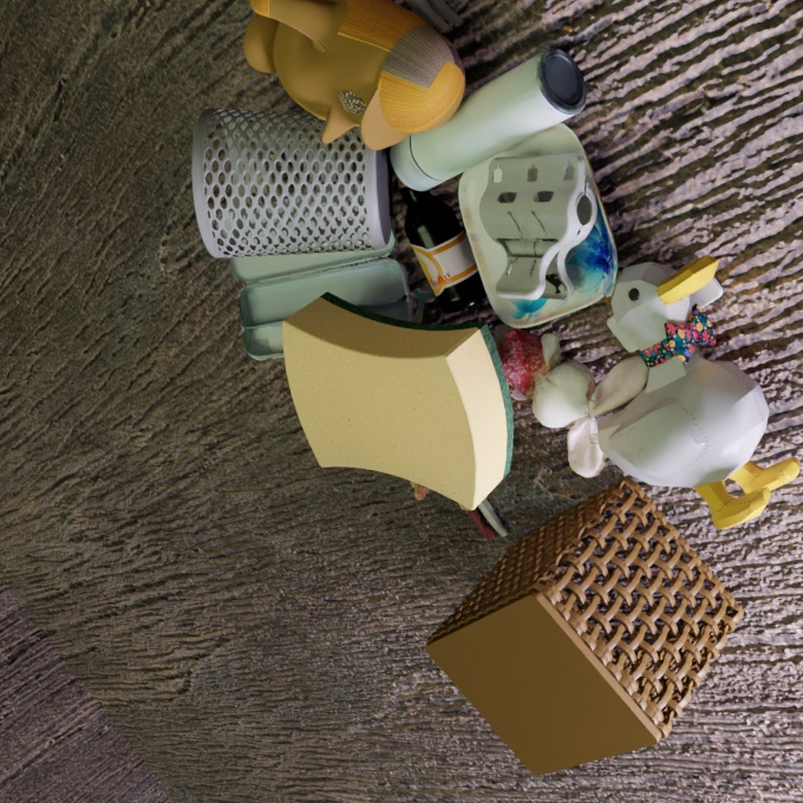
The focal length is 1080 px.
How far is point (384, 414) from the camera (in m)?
1.155
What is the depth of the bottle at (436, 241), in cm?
119.7
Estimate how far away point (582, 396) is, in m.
1.164
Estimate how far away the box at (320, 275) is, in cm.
127.1
